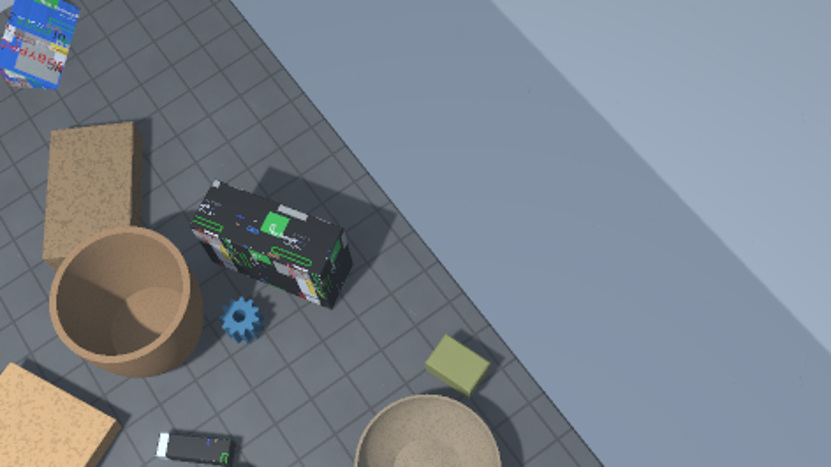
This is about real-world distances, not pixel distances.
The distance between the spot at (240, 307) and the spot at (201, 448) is 0.101 m.
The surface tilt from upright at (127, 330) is 90 degrees.
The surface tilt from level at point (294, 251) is 0 degrees.
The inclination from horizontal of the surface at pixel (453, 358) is 0 degrees.
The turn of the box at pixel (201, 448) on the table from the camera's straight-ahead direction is 80 degrees.
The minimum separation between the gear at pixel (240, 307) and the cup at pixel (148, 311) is 0.011 m.
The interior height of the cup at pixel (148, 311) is 0.078 m.
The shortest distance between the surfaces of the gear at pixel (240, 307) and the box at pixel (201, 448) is 0.072 m.
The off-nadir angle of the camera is 23 degrees.
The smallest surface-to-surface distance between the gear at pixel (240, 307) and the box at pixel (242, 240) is 0.021 m.
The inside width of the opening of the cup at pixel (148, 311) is 0.086 m.
